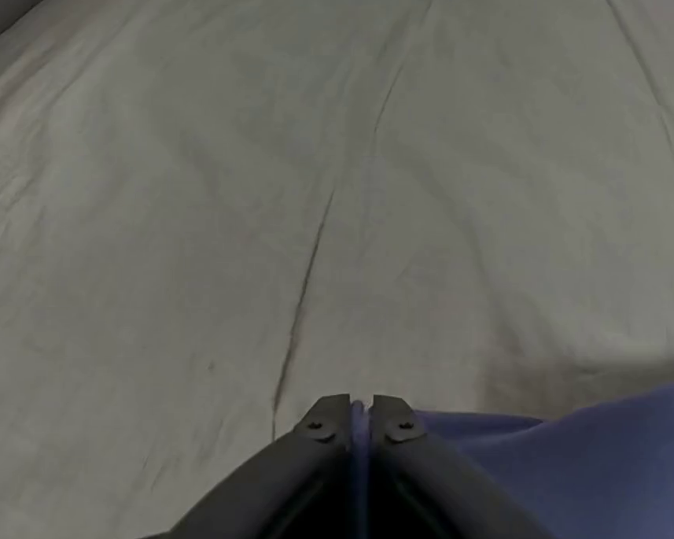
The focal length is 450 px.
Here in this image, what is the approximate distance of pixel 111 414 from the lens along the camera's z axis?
0.680ft

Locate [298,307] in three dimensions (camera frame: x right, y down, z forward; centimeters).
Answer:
(-2.1, 2.1, 24.4)

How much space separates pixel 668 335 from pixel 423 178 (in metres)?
0.20

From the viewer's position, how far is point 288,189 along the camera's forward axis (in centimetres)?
29.2

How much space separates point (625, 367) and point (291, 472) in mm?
221

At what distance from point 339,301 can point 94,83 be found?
33.8 centimetres

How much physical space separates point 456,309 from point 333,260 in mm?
76

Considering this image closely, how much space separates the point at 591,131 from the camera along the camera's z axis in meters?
0.33

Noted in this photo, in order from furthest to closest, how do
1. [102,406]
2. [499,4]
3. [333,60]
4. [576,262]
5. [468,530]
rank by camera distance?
[499,4], [333,60], [576,262], [102,406], [468,530]

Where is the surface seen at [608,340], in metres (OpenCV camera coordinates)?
(0.157, 0.046, 0.228)

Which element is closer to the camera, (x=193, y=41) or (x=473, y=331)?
(x=473, y=331)

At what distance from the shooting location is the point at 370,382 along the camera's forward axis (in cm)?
21.9

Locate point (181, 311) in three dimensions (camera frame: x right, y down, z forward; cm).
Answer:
(-8.7, 2.5, 24.1)

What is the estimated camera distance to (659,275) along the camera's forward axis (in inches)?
9.86

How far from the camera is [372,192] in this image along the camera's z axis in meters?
0.29

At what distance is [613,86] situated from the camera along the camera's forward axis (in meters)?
0.38

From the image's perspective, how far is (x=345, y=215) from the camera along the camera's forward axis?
0.28m

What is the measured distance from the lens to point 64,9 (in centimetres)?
50.7

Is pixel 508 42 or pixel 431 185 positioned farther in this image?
pixel 508 42

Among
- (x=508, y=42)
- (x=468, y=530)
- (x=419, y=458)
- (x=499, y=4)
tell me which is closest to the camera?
(x=468, y=530)

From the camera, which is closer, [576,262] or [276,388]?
[276,388]

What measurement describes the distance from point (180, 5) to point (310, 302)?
1.499ft

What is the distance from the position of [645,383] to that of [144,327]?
284 millimetres
